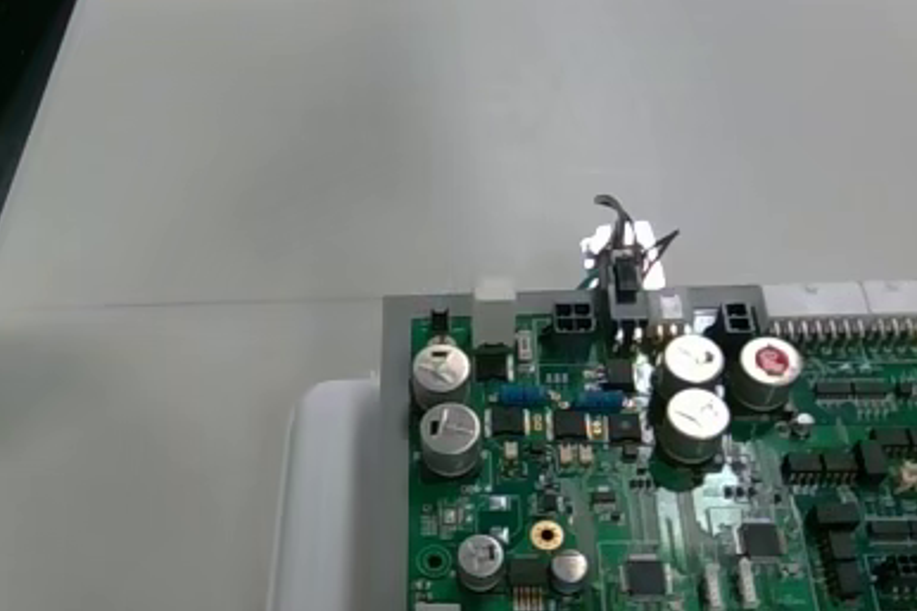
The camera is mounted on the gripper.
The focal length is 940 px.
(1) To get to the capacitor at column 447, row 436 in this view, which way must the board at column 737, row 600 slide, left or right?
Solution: left
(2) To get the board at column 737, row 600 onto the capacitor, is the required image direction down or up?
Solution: up
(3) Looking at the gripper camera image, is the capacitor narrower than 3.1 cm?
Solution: yes
